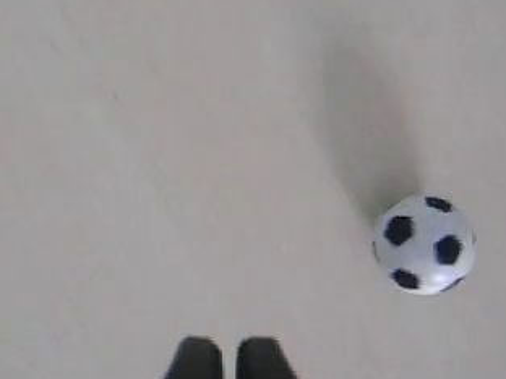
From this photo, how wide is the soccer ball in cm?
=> Approximately 3.5 centimeters
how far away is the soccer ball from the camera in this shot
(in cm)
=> Approximately 28.3 centimeters
